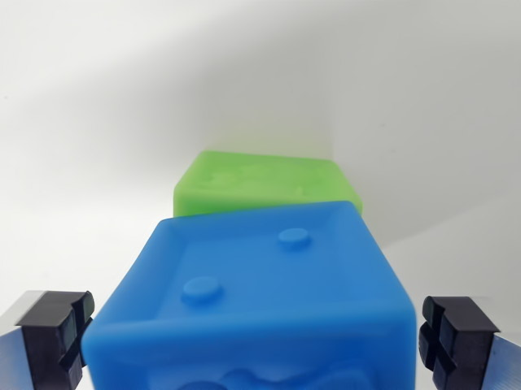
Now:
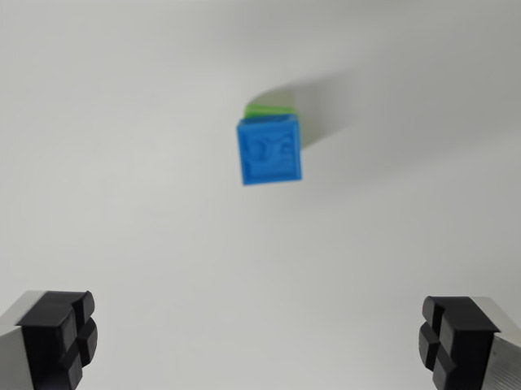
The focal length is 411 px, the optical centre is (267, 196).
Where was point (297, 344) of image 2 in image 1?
out of view
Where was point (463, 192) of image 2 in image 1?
out of view
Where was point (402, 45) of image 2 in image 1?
out of view
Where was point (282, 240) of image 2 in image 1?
out of view
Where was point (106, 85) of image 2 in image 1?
out of view
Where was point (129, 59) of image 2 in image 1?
out of view
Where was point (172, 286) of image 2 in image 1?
out of view
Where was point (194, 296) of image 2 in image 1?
out of view
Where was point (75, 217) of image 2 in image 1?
out of view
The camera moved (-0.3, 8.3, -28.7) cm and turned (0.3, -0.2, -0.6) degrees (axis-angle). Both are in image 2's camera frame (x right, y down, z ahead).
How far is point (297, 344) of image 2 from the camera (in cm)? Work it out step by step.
Match in image 1: out of view, so can't triangulate
Depth ~ 53.8 cm
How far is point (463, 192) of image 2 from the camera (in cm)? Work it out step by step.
Match in image 1: out of view, so can't triangulate
Depth ~ 47.5 cm
